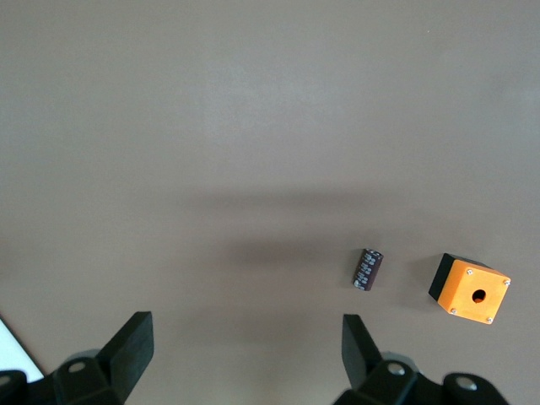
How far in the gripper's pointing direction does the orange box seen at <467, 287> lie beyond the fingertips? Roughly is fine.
~0.30 m

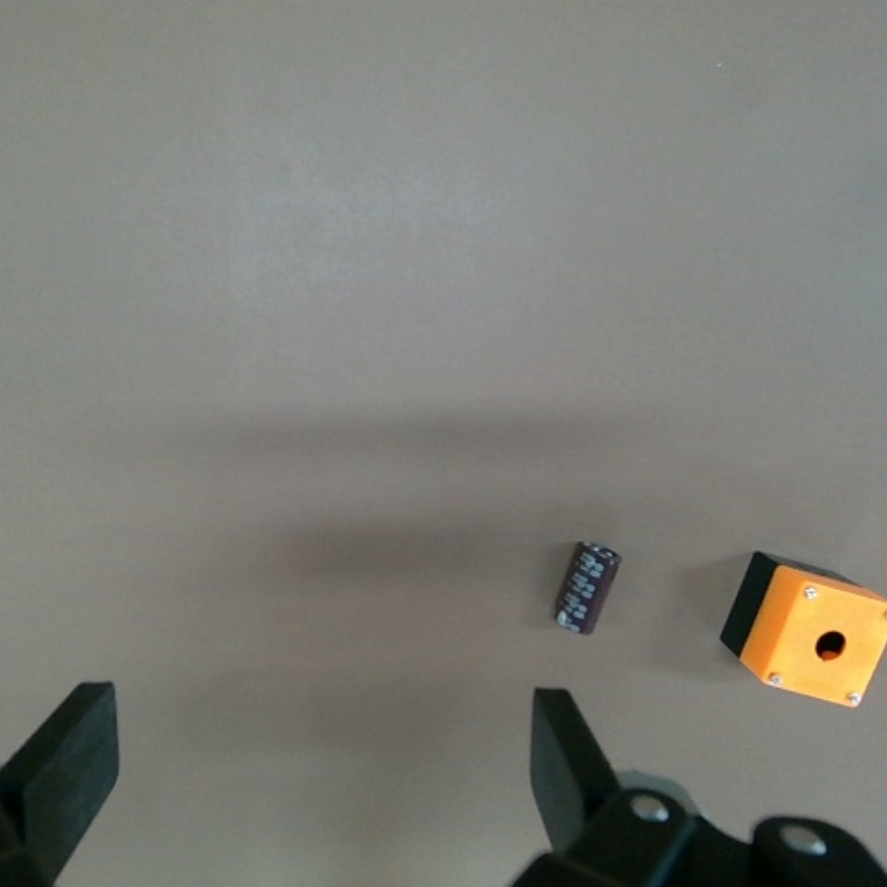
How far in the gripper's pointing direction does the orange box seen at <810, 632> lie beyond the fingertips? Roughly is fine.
~0.30 m

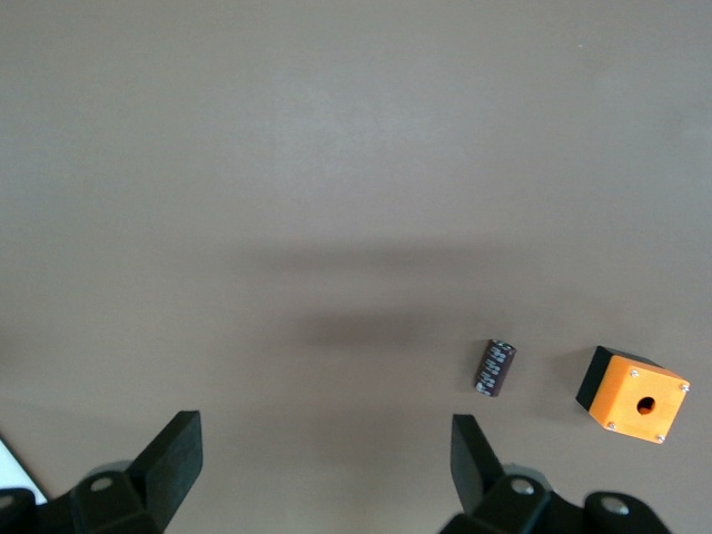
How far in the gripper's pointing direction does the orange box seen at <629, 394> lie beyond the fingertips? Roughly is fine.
~0.28 m

